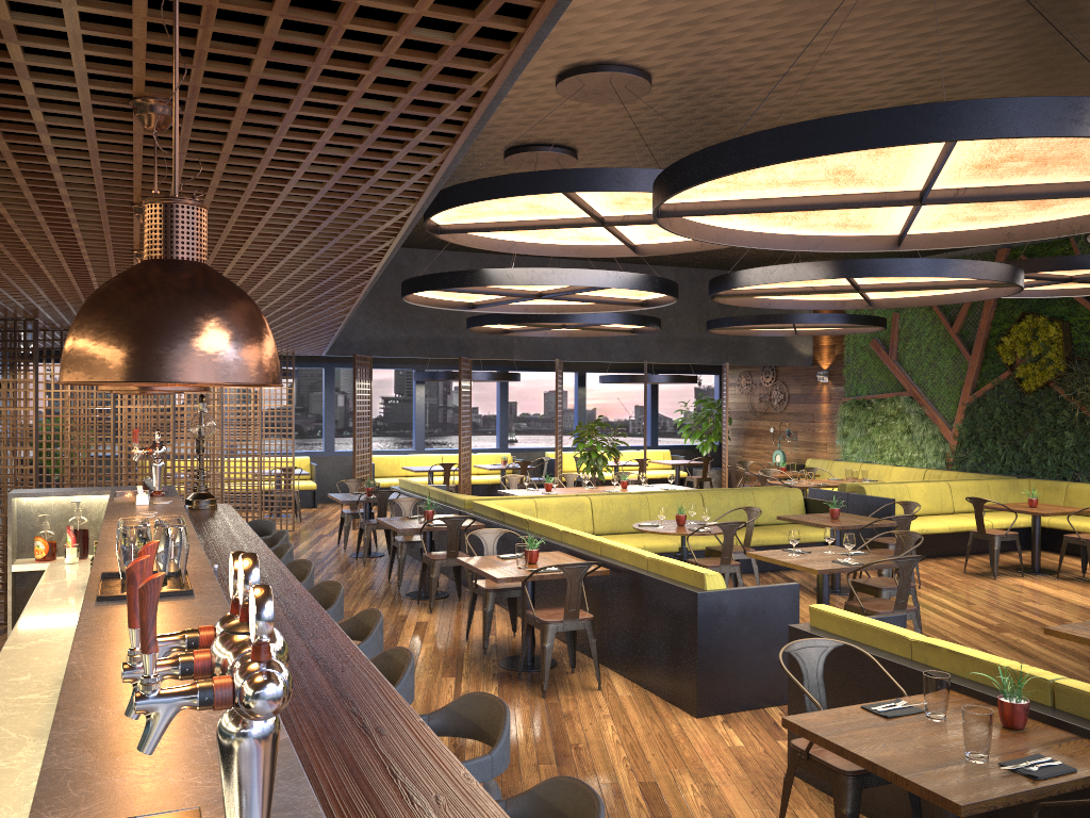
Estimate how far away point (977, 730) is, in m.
3.248
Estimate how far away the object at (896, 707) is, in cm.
384.8
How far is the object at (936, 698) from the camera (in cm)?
372.2
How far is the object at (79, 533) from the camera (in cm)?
624.1
